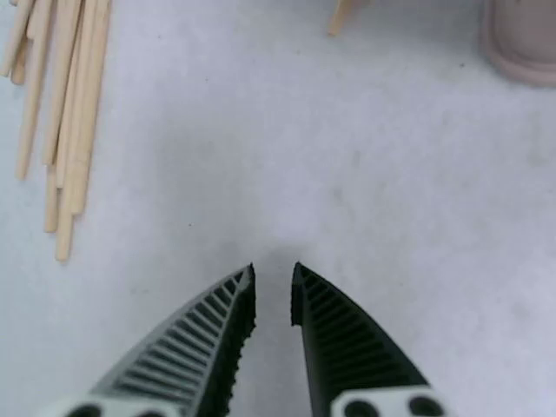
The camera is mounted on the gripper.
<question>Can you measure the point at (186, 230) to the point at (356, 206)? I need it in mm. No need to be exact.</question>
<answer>72mm</answer>
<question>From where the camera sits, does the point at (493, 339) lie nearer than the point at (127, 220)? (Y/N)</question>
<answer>Y</answer>
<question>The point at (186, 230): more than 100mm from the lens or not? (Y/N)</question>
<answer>Y</answer>
